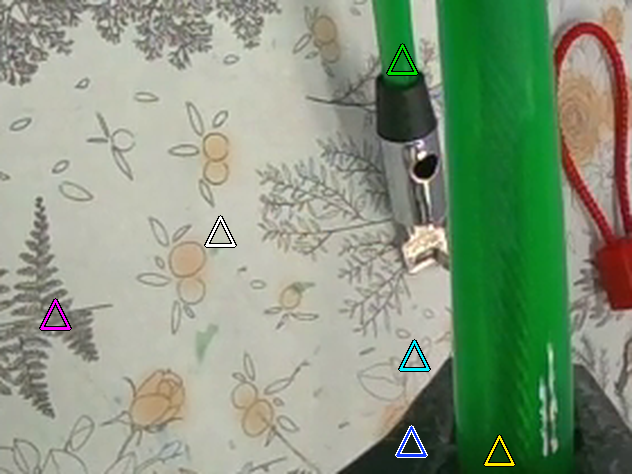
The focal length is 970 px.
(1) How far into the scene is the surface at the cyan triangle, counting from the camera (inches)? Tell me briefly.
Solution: Depth: 15.1 inches.
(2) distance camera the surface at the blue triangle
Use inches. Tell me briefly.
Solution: I'd estimate 4.2 inches.
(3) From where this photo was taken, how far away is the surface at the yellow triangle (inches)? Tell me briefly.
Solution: I'd say 3.7 inches.
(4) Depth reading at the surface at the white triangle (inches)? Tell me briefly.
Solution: About 12.8 inches from the camera.
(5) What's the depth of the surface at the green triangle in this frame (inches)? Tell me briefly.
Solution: It's about 12.4 inches away.
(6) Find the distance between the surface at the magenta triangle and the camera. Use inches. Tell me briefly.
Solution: The depth is 11.5 inches.
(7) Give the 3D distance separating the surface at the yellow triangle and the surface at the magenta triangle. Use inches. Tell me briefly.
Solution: About 8.6 inches apart.
